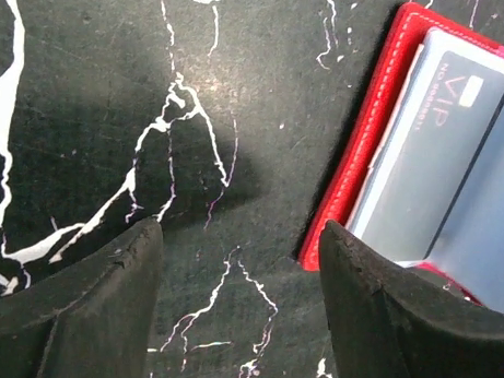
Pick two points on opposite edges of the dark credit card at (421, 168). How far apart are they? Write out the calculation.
Actual size ≈ 7.6 cm
Edges: (385, 242), (475, 62)
Size in pixels = √((475 - 385)² + (242 - 62)²) = 201 px
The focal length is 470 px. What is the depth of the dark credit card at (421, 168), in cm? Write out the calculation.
Depth = focal length · actual size / size in pixels = 470 · 7.6 / 201 = 17.8 cm
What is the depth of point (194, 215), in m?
0.155
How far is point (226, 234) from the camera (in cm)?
16.5
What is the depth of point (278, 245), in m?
0.178
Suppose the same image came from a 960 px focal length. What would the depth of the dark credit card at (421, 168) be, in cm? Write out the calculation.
Depth = focal length · actual size / size in pixels = 960 · 7.6 / 201 = 36.3 cm
